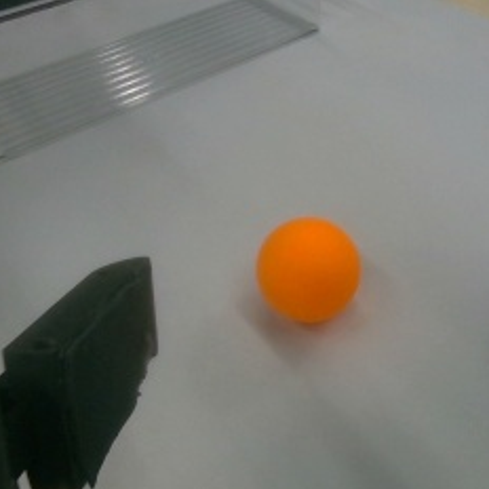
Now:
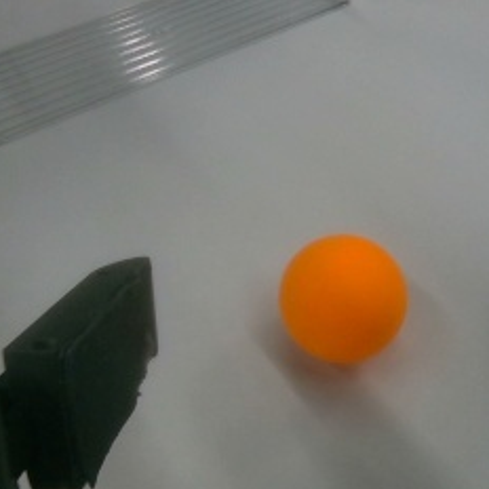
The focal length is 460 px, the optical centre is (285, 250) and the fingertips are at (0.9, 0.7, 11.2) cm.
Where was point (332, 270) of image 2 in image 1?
[300, 247]
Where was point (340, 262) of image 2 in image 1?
[306, 241]
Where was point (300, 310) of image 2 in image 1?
[274, 283]
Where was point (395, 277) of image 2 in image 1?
[351, 252]
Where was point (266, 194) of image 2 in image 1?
[246, 194]
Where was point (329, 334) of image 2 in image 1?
[299, 298]
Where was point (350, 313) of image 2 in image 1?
[315, 280]
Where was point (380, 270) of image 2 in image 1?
[340, 248]
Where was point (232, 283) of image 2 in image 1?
[218, 268]
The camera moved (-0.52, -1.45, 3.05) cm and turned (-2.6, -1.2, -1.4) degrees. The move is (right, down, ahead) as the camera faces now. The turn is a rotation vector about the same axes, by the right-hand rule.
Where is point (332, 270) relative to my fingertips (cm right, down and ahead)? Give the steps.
In image 1: (300, 247)
Lens distortion: small
Without the rotation = (300, 247) rotated by (2.6, 1.2, 1.4) degrees = (310, 227)
Parallax in y = 227 - 270 = -43 px
Pixels from centre = 227 - 250 = -23 px
Depth = (focal length * move down - pixels from centre * move ahead) / parallax = (460 * (-1.45) - (-23) * 3.05) / (-43) = (-667 - (-70.15)) / (-43) = -596.85 / (-43) = 13.9 cm
Right of the camera = (x - centre x) * depth / focal length = (332 - 285) * 13.9 / 460 = 1.4 cm
Down from the camera = (y - centre y) * depth / focal length = (270 - 250) * 13.9 / 460 = 0.6 cm
From the fingertips = (right, down, depth) - fingertips = (1.4, 0.6, 13.9) - (0.9, 0.7, 11.2) = (0.5, -0.1, 2.7) cm
Between the fingers? no
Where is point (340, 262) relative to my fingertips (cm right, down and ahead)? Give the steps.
In image 1: (306, 241)
Lens distortion: small
Without the rotation = (306, 241) rotated by (2.6, 1.2, 1.4) degrees = (316, 221)
Parallax in y = 221 - 262 = -41 px
Pixels from centre = 221 - 250 = -29 px
Depth = (focal length * move down - pixels from centre * move ahead) / parallax = (460 * (-1.45) - (-29) * 3.05) / (-41) = (-667 - (-88.45)) / (-41) = -578.55 / (-41) = 14.1 cm
Right of the camera = (x - centre x) * depth / focal length = (340 - 285) * 14.1 / 460 = 1.7 cm
Down from the camera = (y - centre y) * depth / focal length = (262 - 250) * 14.1 / 460 = 0.4 cm
From the fingertips = (right, down, depth) - fingertips = (1.7, 0.4, 14.1) - (0.9, 0.7, 11.2) = (0.8, -0.3, 2.9) cm
Between the fingers? no
